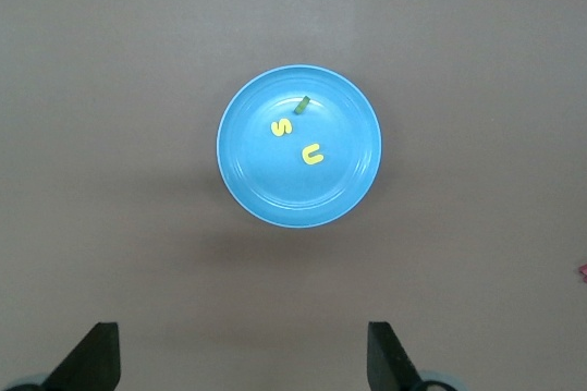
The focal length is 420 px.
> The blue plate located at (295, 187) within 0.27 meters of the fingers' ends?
No
